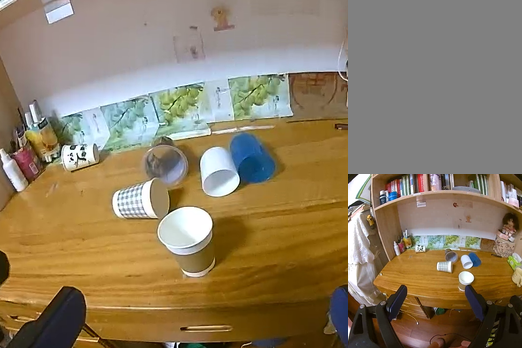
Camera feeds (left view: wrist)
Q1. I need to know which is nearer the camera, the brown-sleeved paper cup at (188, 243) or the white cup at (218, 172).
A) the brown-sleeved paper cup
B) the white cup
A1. A)

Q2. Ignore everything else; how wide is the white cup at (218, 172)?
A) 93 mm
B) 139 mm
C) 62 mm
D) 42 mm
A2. C)

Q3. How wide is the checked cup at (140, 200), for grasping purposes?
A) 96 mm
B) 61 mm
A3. B)

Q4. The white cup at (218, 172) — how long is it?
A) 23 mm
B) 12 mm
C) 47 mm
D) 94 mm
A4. D)

